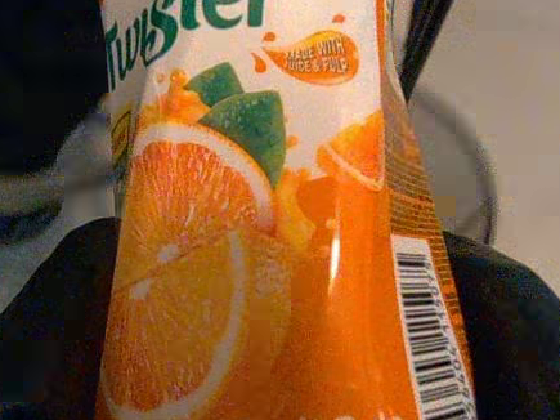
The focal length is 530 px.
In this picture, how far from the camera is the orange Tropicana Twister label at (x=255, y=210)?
6.3 cm
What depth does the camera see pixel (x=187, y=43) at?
7.0 cm
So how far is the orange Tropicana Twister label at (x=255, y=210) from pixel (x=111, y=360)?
2.7 cm
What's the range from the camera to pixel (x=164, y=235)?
6.5 cm
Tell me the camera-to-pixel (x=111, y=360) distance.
6.6 cm
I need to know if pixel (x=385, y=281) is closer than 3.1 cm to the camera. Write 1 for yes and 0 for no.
0
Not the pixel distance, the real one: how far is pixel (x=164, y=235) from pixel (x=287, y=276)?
1.7 cm
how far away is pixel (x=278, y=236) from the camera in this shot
6.3 cm
